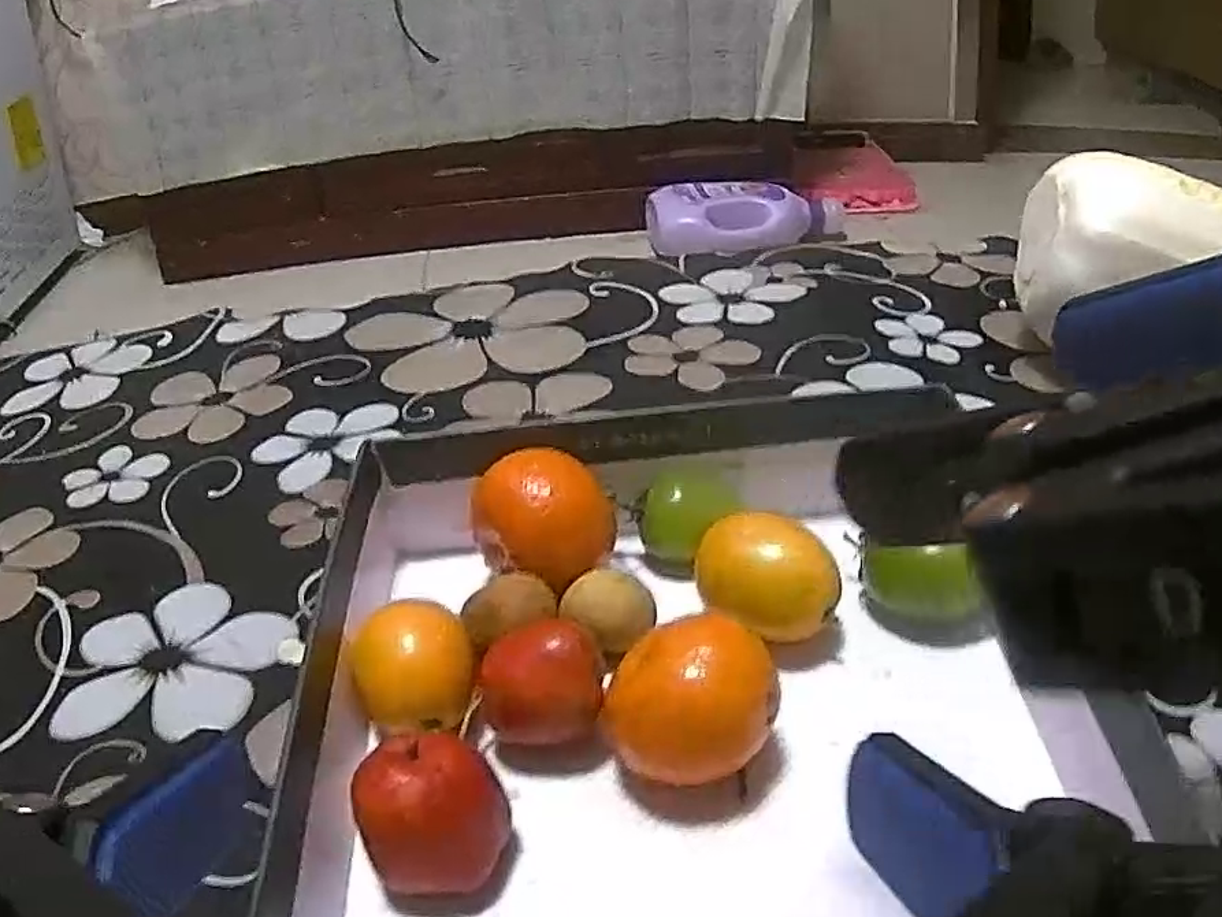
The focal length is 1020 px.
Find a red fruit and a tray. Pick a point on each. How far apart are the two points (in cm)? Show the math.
Red fruit: pixel (431, 812), depth: about 20.0 cm
Tray: pixel (645, 905), depth: about 20.9 cm
Offset across the image: about 5.1 cm
Depth offset = 20.9 - 20.0 = 0.9 cm
Distance = sqrt(offset across the image^2 + depth offset^2) = sqrt(5.1^2 + 0.9^2) = 5.2 cm
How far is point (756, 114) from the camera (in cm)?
165.0
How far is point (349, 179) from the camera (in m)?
1.711
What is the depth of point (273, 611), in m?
0.306
